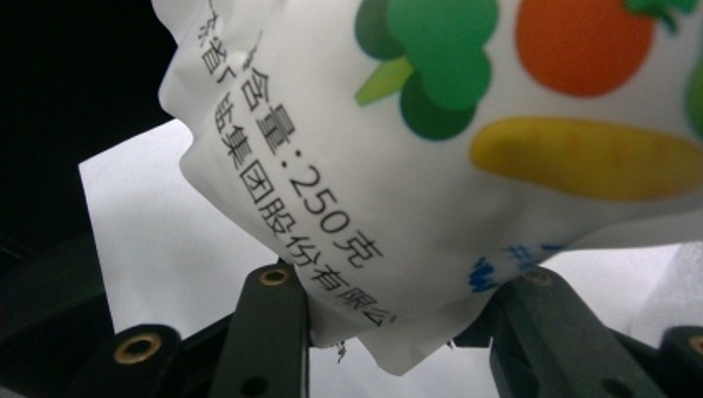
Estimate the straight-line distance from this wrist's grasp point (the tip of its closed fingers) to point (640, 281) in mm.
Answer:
128

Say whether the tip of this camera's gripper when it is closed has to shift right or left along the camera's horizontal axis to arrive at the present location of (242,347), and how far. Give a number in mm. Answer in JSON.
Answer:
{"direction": "left", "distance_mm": 26}

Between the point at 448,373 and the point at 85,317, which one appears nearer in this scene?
the point at 448,373

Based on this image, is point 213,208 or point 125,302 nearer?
point 125,302

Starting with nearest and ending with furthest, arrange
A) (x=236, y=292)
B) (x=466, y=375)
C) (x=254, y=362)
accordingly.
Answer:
(x=254, y=362)
(x=466, y=375)
(x=236, y=292)

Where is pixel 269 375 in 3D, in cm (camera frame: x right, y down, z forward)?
(-1.2, 2.6, 5.4)

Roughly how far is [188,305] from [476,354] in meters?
0.147

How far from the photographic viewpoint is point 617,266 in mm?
162

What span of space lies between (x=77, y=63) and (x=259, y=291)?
2.818ft

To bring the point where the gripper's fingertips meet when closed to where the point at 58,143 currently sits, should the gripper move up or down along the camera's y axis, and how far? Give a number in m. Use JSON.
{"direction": "up", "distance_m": 0.123}

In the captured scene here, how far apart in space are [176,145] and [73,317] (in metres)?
0.156

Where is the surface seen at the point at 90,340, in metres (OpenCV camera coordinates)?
(-0.199, 0.108, 0.273)

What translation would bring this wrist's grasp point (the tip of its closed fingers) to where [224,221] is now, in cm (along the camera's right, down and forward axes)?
(-9.3, 0.9, 12.6)

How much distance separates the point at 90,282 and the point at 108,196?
0.222 feet

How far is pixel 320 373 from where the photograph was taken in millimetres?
153

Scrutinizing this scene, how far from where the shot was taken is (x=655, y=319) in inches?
5.61

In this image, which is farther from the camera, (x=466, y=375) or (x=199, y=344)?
(x=466, y=375)

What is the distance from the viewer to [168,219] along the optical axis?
0.253 metres

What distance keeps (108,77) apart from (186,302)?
0.744 m

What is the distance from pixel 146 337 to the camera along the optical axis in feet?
0.201

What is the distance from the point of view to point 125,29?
702 mm

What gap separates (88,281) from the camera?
26.8cm

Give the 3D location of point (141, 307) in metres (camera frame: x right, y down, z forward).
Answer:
(-0.117, 0.061, 0.200)

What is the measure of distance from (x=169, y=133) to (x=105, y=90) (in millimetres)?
553

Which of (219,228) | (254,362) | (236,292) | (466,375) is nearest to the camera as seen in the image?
(254,362)

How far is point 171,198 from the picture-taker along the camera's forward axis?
0.886 feet

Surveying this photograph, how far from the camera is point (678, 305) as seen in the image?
145 millimetres
